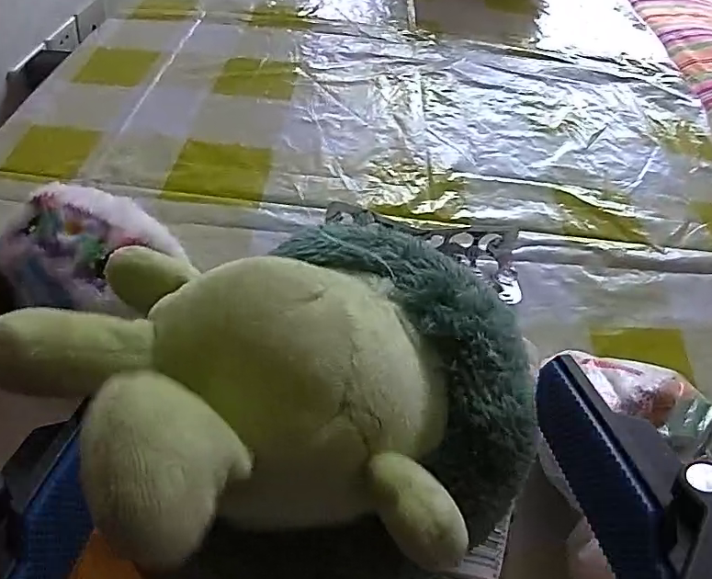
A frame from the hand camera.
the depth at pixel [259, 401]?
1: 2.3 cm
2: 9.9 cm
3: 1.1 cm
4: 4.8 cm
2
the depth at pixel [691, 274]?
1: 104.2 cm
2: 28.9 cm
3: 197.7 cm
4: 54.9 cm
2
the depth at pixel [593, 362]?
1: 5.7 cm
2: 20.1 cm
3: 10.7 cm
2
